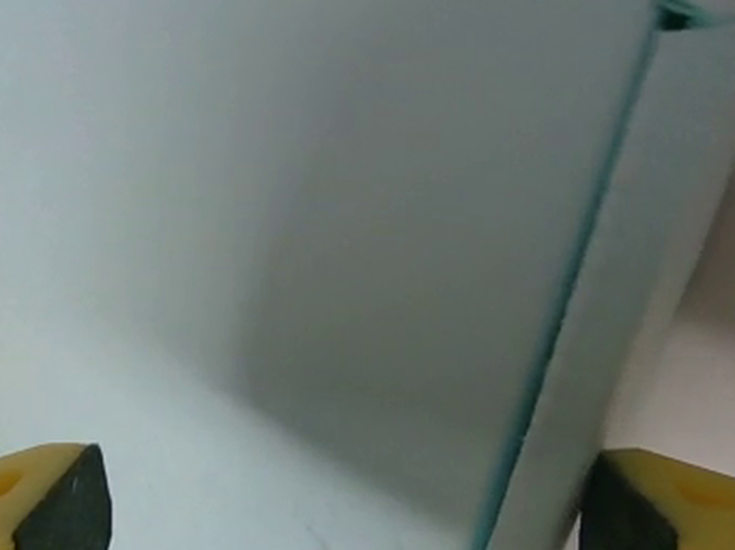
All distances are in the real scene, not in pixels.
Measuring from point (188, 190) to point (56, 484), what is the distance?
42mm

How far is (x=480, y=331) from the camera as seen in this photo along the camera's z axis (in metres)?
0.094

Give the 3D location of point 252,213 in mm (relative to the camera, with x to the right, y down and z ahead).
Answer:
(-14, -8, 105)

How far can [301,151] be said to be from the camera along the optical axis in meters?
0.100

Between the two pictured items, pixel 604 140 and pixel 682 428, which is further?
pixel 682 428

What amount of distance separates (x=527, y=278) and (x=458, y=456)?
0.076 feet

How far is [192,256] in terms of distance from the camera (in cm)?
11.2

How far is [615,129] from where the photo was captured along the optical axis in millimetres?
82

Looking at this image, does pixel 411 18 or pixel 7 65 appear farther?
pixel 7 65

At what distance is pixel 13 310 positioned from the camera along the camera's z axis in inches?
5.22

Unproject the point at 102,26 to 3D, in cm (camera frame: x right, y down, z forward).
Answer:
(-3.6, -3.3, 10.9)

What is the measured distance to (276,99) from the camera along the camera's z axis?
100 mm

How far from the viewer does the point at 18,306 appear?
132mm

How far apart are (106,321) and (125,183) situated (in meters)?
0.021

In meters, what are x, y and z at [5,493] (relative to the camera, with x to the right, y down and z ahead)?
(-0.034, 0.021, 0.081)

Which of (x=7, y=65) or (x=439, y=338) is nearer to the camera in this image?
(x=439, y=338)

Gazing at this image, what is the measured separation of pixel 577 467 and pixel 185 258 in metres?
0.055

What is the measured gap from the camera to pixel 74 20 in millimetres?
112

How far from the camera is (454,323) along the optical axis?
0.095 m

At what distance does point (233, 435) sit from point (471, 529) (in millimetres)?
34
